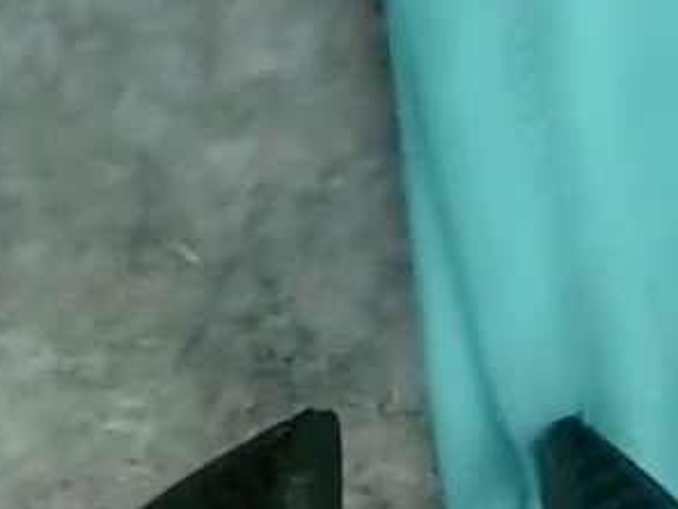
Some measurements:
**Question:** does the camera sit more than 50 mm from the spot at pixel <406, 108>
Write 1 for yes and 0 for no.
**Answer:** 1

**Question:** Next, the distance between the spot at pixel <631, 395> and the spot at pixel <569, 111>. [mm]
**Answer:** Roughly 35 mm

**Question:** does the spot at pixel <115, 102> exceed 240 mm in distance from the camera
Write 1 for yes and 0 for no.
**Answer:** 0

